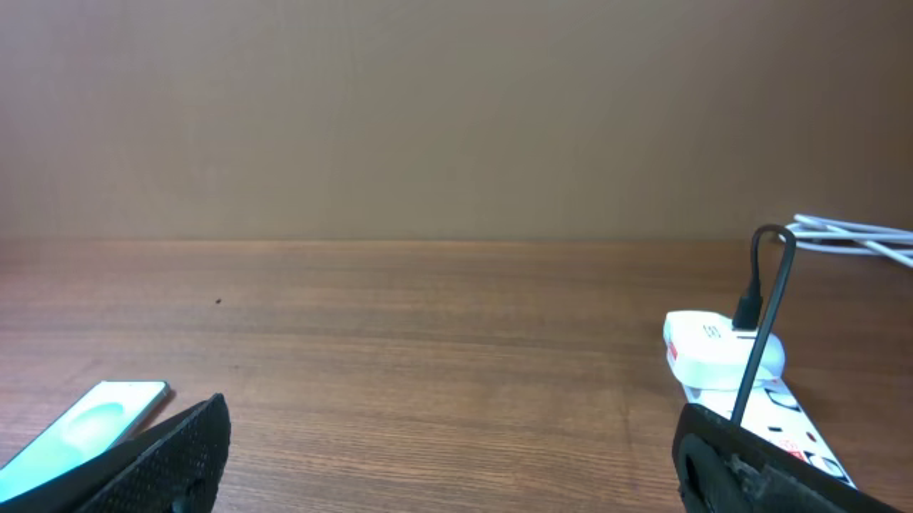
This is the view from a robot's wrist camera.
the phone at pixel (119, 403) offset from the fingertips along pointing direction - 8 inches
lateral correction for the phone at pixel (119, 403) - Left
